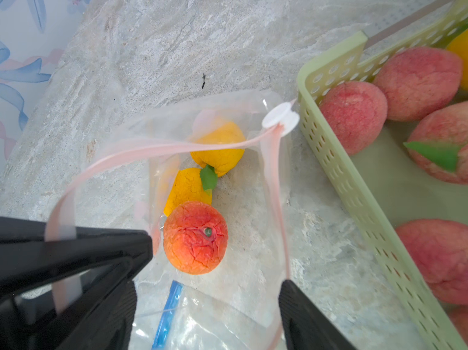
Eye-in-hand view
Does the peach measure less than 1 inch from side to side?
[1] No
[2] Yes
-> 1
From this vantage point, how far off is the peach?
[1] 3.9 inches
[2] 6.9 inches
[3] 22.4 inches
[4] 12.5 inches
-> 2
